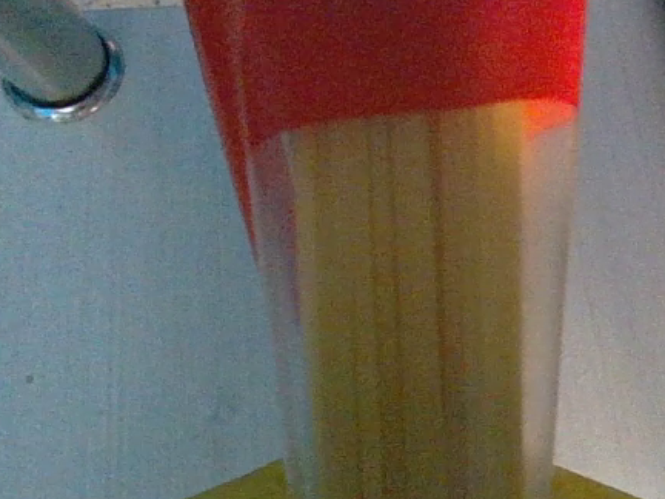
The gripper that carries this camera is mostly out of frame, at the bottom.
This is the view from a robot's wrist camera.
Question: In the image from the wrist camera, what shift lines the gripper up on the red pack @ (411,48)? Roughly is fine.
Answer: Left by 0 centimetres, up by 7 centimetres

